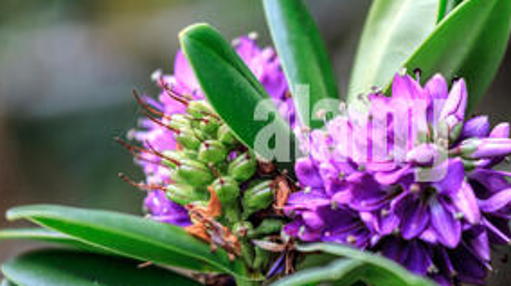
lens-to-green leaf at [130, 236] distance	0.259 m.
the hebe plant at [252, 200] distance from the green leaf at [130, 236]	0.026 m.
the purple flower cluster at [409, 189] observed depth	0.261 m.
